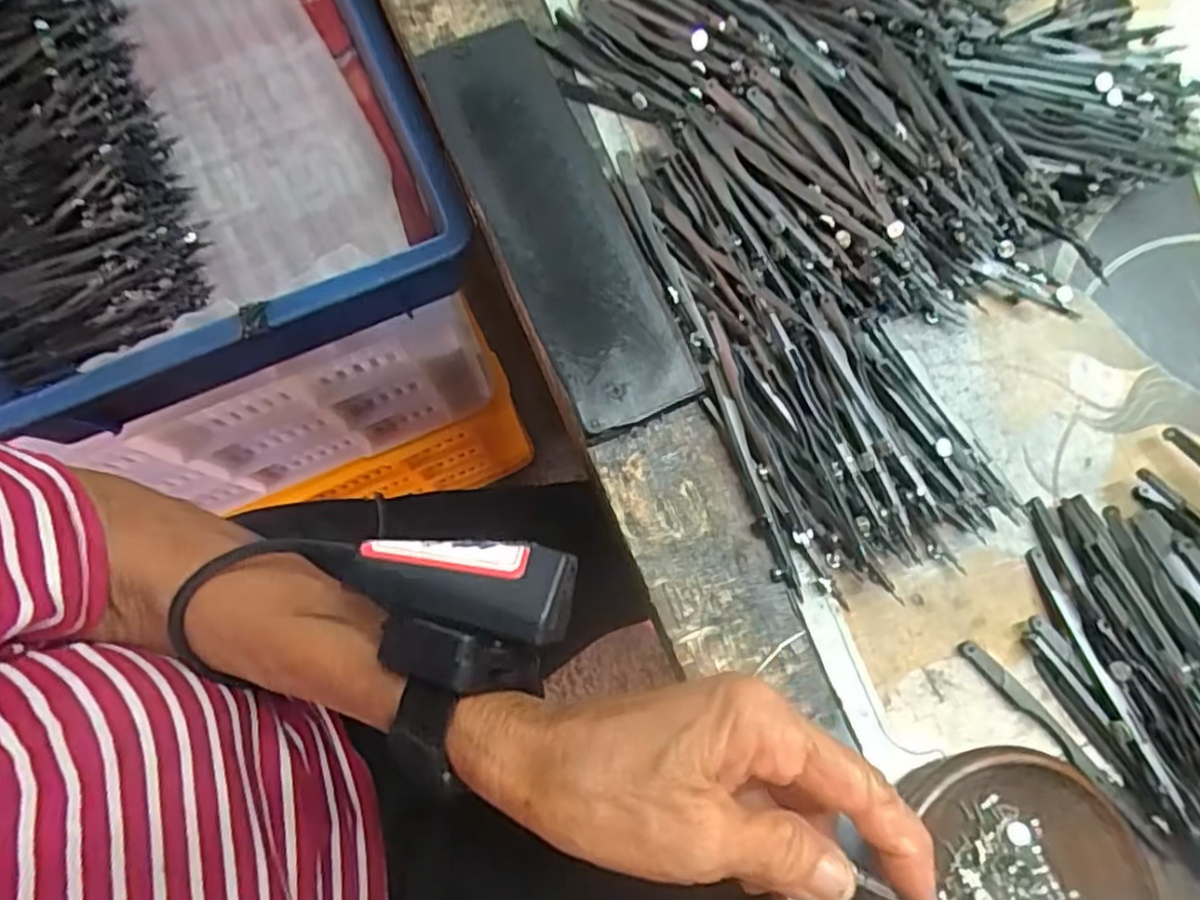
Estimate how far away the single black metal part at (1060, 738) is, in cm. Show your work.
Opposite edges: (963, 642), (1167, 848)
Real size ≈ 11.8 cm
Apparent size = sqrt((1167 - 963)^2 + (848 - 642)^2) = 290 px
Focal length ≈ 700 px
Depth = focal length * real size / apparent size = 700 * 11.8 / 290 = 28.5 cm
